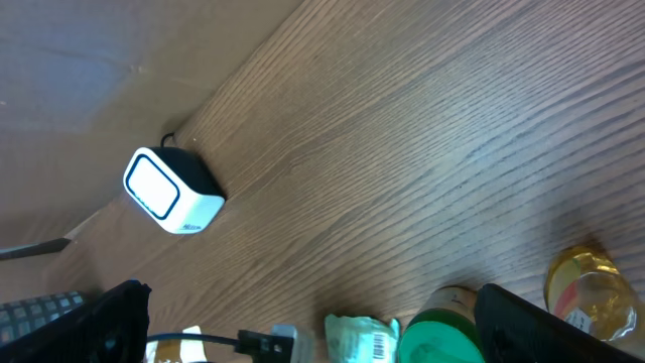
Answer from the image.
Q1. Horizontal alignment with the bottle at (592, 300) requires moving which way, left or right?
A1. right

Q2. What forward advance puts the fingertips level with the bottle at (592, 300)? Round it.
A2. 3 inches

